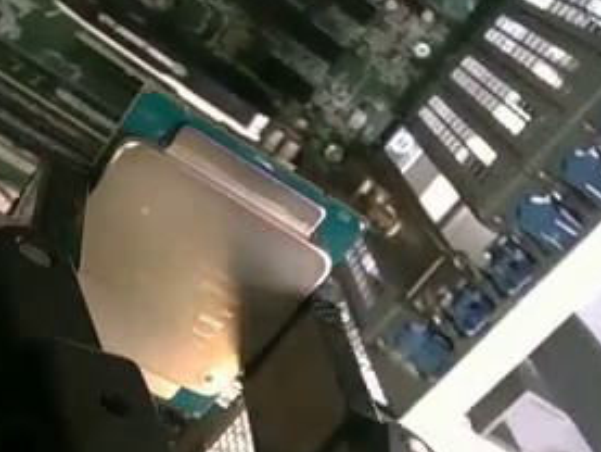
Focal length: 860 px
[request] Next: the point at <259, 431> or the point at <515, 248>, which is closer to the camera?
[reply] point at <259, 431>
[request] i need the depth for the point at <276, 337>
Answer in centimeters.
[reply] 15.0
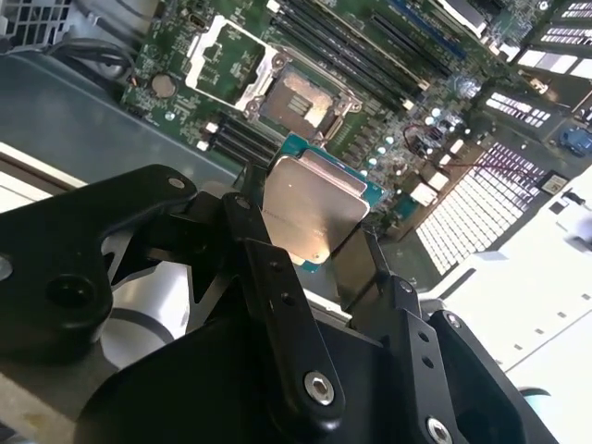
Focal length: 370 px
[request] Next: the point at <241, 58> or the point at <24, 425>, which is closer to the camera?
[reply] point at <24, 425>
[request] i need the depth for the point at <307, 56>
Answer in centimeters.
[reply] 32.5
